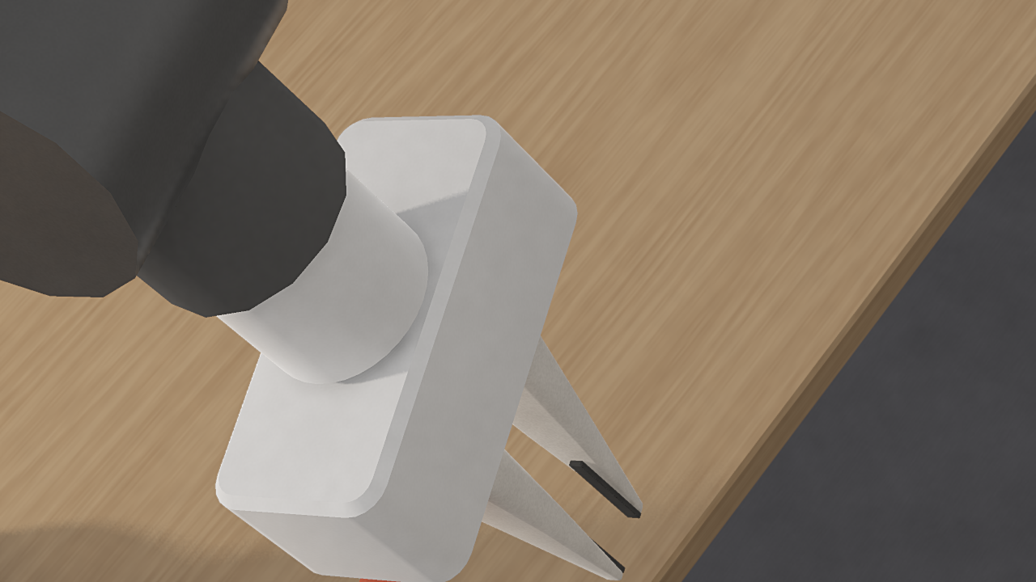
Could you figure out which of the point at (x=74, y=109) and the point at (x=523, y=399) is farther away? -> the point at (x=523, y=399)
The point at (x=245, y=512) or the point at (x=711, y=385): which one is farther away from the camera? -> the point at (x=711, y=385)
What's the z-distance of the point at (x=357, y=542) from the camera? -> 74.5 centimeters
